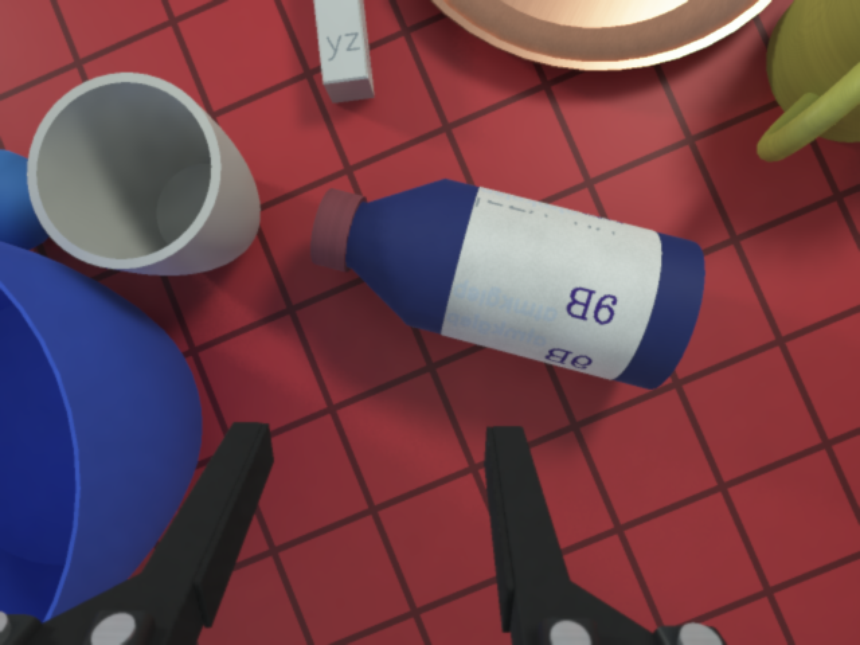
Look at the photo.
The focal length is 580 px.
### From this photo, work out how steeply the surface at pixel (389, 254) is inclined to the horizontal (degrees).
35 degrees.

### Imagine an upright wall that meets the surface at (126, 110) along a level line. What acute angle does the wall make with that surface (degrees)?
3 degrees.

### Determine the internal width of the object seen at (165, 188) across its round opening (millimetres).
58 mm.

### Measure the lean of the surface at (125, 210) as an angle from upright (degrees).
11 degrees.

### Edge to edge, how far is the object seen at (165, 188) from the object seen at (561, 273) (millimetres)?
26 mm.

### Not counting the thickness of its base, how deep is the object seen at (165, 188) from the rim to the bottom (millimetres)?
62 mm.

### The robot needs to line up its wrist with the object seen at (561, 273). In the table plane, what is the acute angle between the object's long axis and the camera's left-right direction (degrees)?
15 degrees.

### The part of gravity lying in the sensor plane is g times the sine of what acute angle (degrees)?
3 degrees.

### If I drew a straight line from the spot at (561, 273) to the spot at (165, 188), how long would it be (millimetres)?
173 mm.

